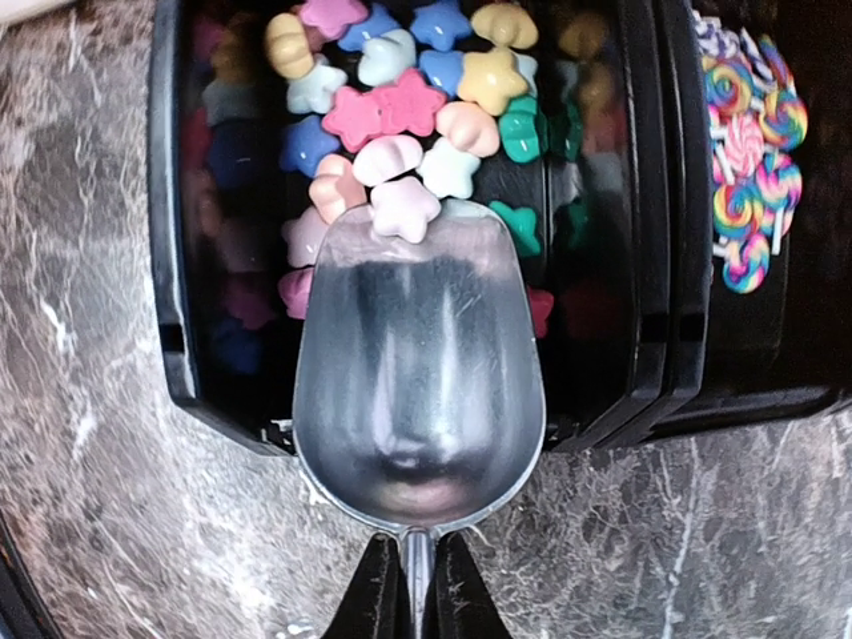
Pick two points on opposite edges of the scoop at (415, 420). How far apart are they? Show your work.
Real span ≈ 5.8 cm
Edges: (293, 430), (545, 410)
Span in pixels = sqrt((545 - 293)^2 + (430 - 410)^2) = 253 px
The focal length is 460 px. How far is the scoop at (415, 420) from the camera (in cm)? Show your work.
Depth = focal length * real span / span in pixels = 460 * 5.8 / 253 = 10.5 cm
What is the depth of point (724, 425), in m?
0.135
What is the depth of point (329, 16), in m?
0.132
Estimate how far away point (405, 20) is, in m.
0.138
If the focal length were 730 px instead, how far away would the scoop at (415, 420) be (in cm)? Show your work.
Depth = focal length * real span / span in pixels = 730 * 5.8 / 253 = 16.7 cm
